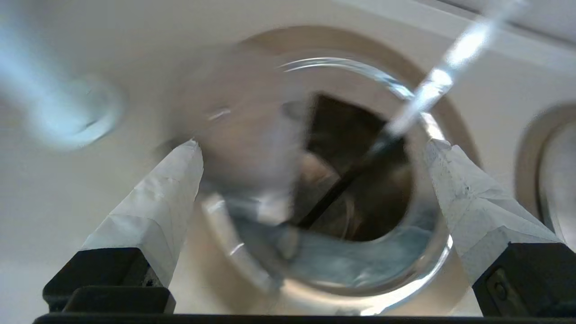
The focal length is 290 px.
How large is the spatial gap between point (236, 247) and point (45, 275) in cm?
13.2

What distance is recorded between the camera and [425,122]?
302 millimetres

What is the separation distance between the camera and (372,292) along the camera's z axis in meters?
0.244

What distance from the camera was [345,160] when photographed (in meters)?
0.300

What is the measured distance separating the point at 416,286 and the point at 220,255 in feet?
0.564

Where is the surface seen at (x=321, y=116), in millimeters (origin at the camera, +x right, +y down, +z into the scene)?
(33, -50, 293)

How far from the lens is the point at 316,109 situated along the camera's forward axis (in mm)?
291

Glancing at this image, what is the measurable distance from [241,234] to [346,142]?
0.459ft

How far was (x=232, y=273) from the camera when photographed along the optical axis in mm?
235

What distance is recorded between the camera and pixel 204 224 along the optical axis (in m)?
0.239

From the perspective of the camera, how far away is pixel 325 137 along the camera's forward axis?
296 mm

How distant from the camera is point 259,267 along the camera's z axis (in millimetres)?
236

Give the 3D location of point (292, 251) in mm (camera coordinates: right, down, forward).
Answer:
(3, 70, 241)

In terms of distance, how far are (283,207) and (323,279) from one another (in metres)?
0.067

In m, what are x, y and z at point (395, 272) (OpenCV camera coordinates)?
(0.093, 0.092, 0.252)

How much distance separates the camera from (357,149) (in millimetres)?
302

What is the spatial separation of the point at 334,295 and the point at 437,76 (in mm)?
266

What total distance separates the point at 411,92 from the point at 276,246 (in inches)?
8.45
